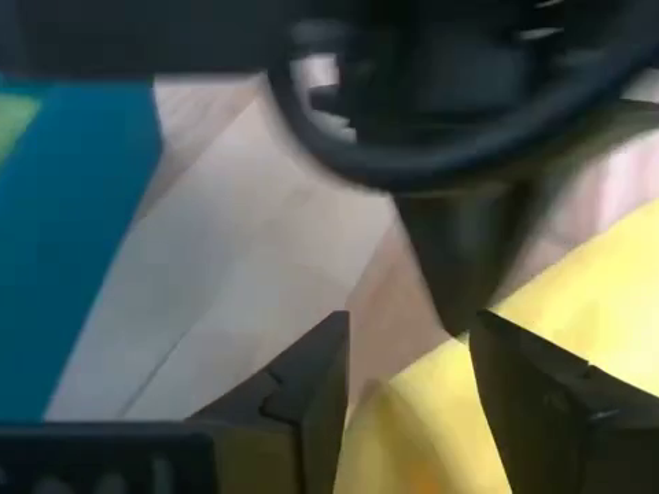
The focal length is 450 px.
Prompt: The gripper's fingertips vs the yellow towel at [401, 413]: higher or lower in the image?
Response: In the image, the gripper's fingertips appear higher than the yellow towel at [401, 413].

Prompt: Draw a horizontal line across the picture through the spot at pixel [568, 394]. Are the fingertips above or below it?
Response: The fingertips appear above the spot at pixel [568, 394] in the picture.

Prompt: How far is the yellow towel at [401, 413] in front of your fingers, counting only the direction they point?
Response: That'd be 2.1 cm.

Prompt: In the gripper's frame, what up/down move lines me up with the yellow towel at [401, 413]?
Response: You'd move 4.5 cm down.

